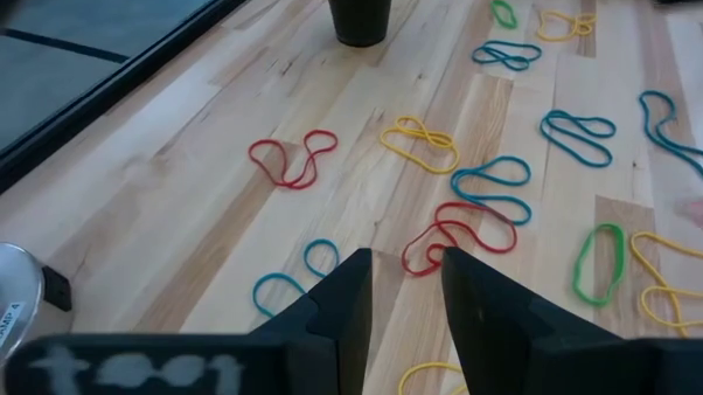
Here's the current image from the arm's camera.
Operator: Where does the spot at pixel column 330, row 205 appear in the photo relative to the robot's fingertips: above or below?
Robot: Above
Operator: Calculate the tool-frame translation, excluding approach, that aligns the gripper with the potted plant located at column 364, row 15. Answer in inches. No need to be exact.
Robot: Left 1in; up 4in
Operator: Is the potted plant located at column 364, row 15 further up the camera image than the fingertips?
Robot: Yes
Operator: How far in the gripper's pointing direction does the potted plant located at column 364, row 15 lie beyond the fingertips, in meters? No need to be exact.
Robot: 0.39m
